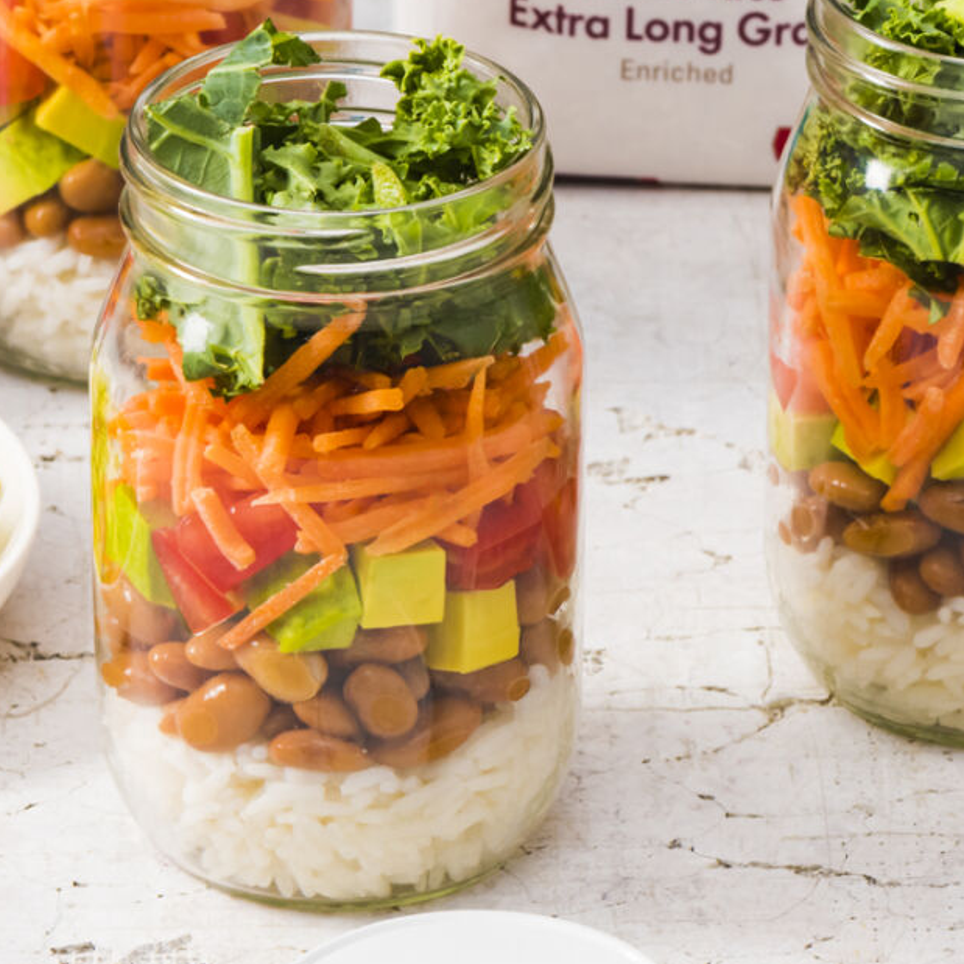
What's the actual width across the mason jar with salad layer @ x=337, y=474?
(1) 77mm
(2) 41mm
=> 1
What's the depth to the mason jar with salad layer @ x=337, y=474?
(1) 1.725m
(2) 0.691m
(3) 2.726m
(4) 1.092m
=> 2
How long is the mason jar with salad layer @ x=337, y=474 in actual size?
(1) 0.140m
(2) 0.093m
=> 1
